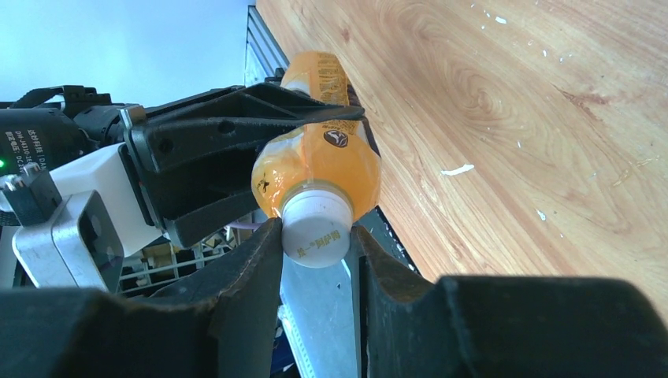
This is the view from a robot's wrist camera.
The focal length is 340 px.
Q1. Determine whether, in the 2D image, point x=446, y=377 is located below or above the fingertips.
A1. below

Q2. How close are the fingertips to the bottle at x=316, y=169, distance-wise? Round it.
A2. 3 cm

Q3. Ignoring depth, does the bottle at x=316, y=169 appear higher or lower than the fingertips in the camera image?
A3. higher

